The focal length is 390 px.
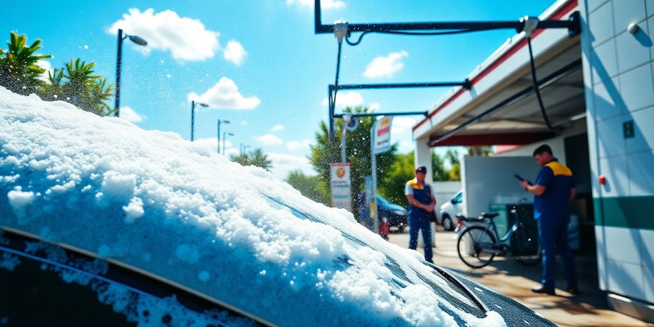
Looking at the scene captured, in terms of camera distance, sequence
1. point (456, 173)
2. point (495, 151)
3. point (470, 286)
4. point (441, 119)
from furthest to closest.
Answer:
point (456, 173) → point (495, 151) → point (441, 119) → point (470, 286)

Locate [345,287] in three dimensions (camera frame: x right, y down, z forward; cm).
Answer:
(4, 24, 77)

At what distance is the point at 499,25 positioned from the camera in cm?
468

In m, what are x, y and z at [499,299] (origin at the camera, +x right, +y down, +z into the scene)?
(0.67, 0.53, 1.53)

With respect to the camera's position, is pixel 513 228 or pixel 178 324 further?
pixel 513 228

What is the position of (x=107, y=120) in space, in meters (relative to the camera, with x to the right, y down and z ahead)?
(-0.65, -0.13, 1.17)

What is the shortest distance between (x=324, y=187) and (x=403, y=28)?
731cm

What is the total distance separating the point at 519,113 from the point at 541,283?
4.04 meters

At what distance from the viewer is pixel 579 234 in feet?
30.2

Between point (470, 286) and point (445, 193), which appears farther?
point (445, 193)

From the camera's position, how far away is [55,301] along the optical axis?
0.64 meters

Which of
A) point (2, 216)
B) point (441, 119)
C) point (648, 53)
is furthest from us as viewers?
point (441, 119)

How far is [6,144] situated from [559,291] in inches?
243

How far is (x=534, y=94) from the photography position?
6.82 metres

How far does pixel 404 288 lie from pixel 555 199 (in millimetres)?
4743

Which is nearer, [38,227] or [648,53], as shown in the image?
[38,227]

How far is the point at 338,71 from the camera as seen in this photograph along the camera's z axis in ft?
16.8

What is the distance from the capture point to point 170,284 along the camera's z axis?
70 centimetres

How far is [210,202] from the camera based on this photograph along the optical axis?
0.83 metres

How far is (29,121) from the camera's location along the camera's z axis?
34.7 inches

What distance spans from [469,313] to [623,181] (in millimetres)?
3994

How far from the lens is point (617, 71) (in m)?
4.09

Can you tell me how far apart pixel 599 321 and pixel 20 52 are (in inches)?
316
